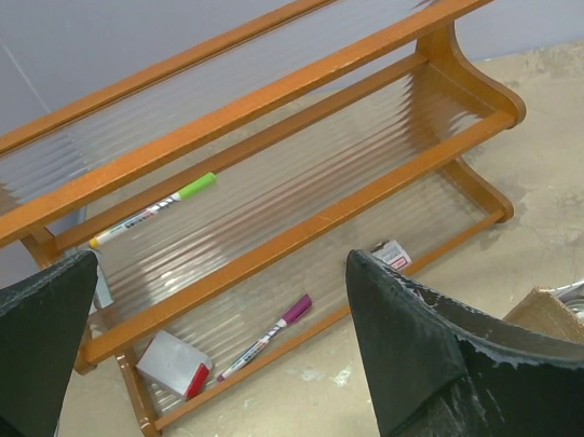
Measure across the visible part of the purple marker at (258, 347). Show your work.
Real size ≈ 13.3 cm
Edges: (225, 379), (310, 298)
Size in pixels = √((310 - 225)² + (379 - 298)²) = 117 px
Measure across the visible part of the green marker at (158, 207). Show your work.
Real size ≈ 14.3 cm
Edges: (90, 245), (215, 176)
Size in pixels = √((215 - 90)² + (245 - 176)²) = 143 px
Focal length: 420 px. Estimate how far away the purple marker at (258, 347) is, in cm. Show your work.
Distance = focal length · real size / size in pixels = 420 · 13.3 / 117 = 47.7 cm
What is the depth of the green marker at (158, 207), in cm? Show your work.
Distance = focal length · real size / size in pixels = 420 · 14.3 / 143 = 42.0 cm
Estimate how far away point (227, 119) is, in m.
0.302
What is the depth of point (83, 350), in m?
0.348
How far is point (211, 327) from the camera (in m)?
0.511
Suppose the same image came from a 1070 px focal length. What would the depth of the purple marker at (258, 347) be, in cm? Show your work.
Distance = focal length · real size / size in pixels = 1070 · 13.3 / 117 = 121.6 cm
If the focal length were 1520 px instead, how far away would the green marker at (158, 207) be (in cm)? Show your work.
Distance = focal length · real size / size in pixels = 1520 · 14.3 / 143 = 152.0 cm
